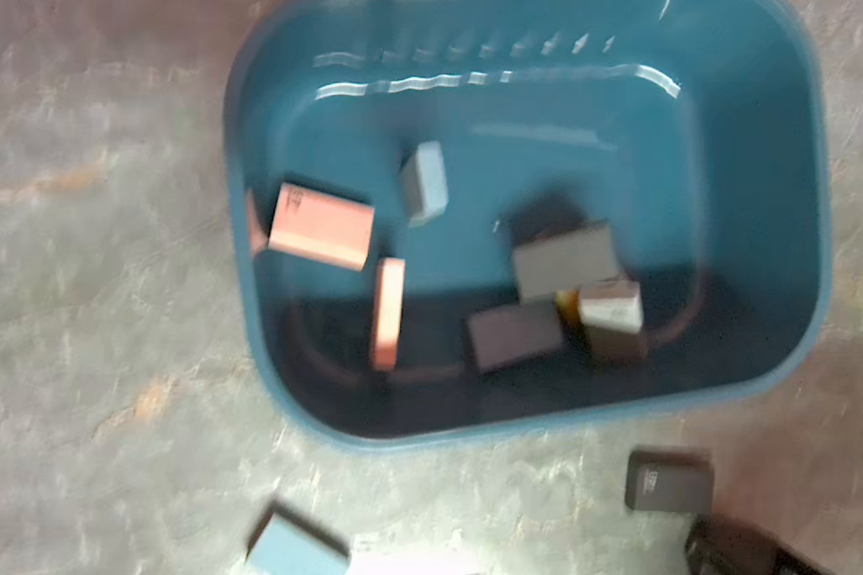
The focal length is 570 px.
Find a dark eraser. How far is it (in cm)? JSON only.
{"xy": [667, 479], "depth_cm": 29.6}
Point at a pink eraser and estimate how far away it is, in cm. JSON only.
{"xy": [319, 224], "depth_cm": 25.6}
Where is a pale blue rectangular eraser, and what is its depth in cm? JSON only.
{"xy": [426, 167], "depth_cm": 23.2}
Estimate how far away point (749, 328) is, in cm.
27.1
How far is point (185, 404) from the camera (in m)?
0.266
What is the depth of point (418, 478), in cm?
28.5
